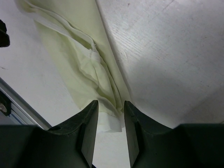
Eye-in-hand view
* **the cloth at (94, 77) offset from gripper (L/R):** Left by 16 millimeters.
